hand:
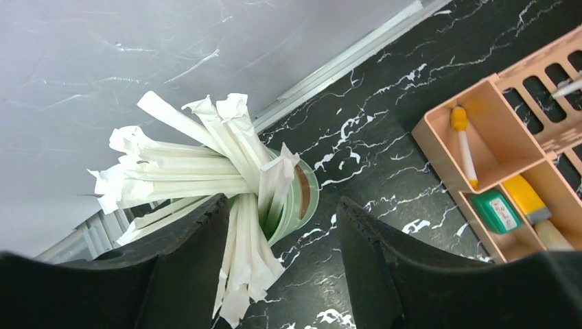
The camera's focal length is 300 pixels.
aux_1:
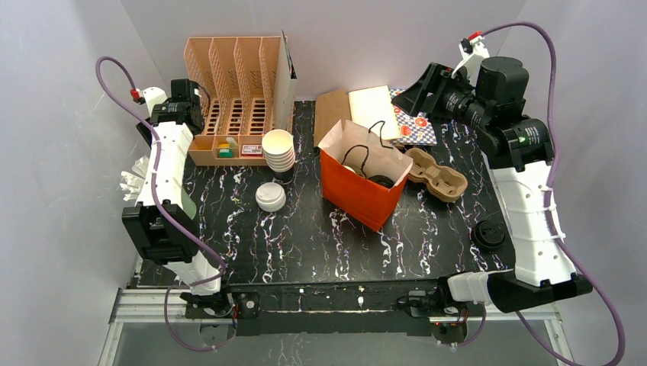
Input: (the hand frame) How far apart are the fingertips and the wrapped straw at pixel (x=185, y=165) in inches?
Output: ~3.7 inches.
